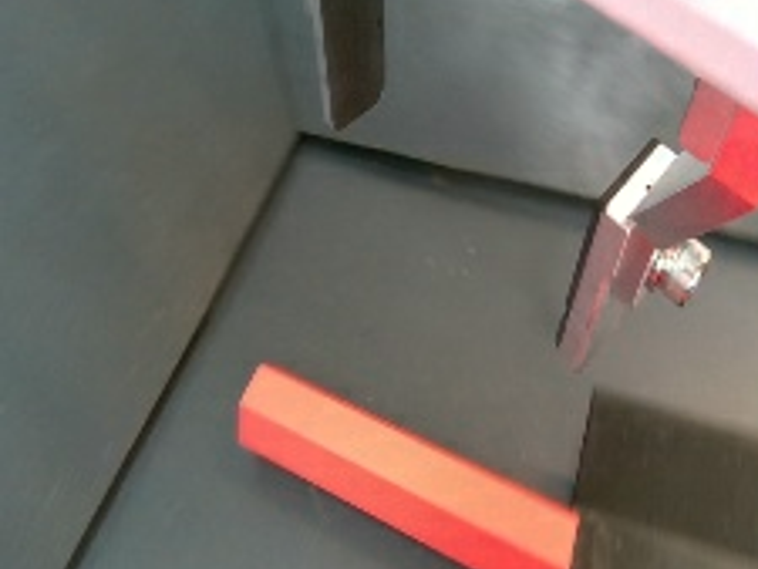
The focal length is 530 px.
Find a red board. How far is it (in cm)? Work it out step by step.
Position in the image: (510, 537)
Edge pixels: (241, 400), (566, 563)
Span in pixels = √((566 - 241)² + (563 - 400)²) = 364 px
True span ≈ 14.7 cm
Depth = focal length · true span / span in pixels = 530 · 14.7 / 364 = 21.4 cm
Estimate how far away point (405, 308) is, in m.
0.297
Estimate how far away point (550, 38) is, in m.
0.317
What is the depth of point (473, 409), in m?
0.266
